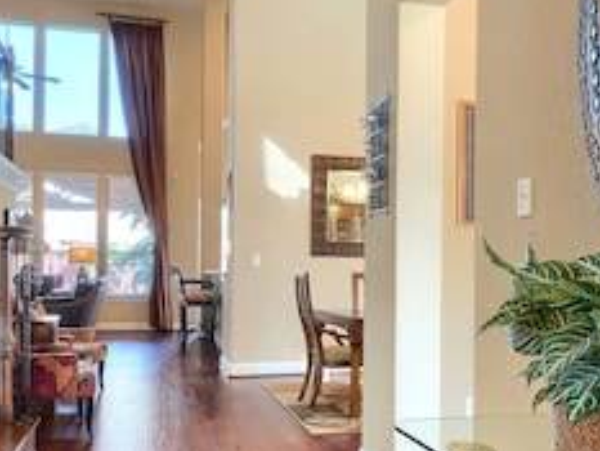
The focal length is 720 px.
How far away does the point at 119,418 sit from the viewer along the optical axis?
4.74 metres

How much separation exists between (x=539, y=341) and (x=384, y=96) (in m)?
2.34

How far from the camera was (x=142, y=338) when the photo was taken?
32.2ft

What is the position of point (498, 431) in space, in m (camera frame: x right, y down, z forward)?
(0.47, 0.49, 1.65)

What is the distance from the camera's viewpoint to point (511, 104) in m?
2.27

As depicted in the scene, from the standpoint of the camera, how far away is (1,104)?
24.9 ft

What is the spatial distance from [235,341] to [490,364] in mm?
4656

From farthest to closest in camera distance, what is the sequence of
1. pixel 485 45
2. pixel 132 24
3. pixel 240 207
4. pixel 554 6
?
1. pixel 132 24
2. pixel 240 207
3. pixel 485 45
4. pixel 554 6

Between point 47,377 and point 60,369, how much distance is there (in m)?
0.09

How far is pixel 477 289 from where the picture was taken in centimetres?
250

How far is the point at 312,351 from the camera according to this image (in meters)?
5.15

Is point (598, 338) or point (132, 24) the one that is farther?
point (132, 24)

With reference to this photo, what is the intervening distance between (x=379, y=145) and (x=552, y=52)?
1436 mm

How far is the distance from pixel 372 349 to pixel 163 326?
24.7 feet

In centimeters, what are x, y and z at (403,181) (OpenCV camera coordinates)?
(47, -18, 320)

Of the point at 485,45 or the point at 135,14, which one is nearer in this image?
the point at 485,45

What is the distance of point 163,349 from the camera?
8584 millimetres

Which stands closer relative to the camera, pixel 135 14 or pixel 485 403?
pixel 485 403

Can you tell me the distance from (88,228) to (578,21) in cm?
982

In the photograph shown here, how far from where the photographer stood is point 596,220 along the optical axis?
176 centimetres

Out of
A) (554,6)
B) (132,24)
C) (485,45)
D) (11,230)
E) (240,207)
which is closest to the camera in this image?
(554,6)

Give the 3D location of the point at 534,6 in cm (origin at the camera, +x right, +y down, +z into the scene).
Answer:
(70, -64, 215)

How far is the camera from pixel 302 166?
7107 millimetres
